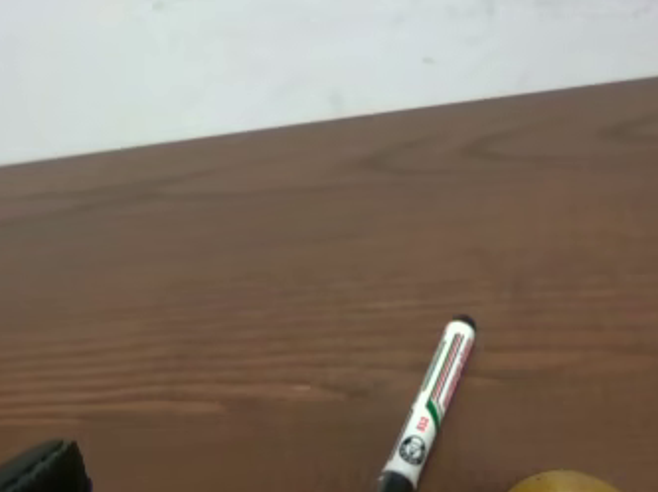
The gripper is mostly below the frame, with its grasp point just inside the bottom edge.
Q: To grab the black-capped white marker at (402,471), do I steer left or right?
A: For the black-capped white marker at (402,471), it's right.
Q: tcp to the black-capped white marker at (402,471) along the approach axis, how far
Use centimeters.
A: Still 12.4 cm.
